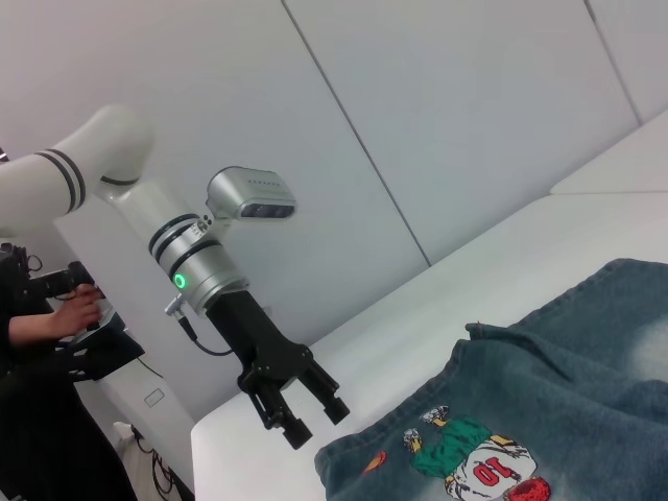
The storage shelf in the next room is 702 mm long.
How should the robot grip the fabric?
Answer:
Pinch an edge or fold gently
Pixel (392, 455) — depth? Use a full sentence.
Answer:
The distance between the lens and pixel (392, 455) is 512mm.
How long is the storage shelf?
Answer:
The storage shelf is 702 mm long.
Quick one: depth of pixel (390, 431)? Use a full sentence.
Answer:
The camera sees pixel (390, 431) at a depth of 549mm.
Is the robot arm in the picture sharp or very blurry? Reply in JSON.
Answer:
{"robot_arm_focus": "sharp"}
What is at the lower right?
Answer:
Blue denim fabric
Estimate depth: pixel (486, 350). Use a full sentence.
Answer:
The depth at pixel (486, 350) is 532mm.
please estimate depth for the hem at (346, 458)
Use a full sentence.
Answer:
The distance from the camera to the hem at (346, 458) comes out to 527mm.
